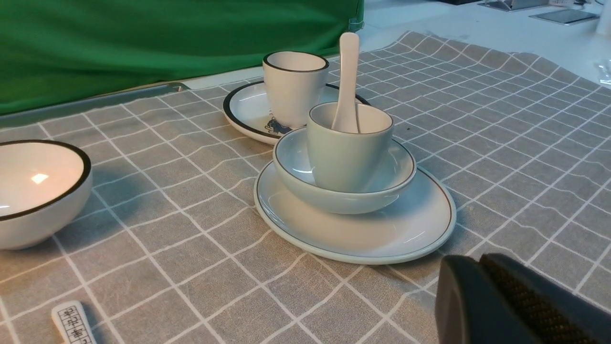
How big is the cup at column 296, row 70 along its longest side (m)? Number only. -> 0.093
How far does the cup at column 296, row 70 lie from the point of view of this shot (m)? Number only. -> 0.478
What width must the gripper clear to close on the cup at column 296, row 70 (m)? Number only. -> 0.066
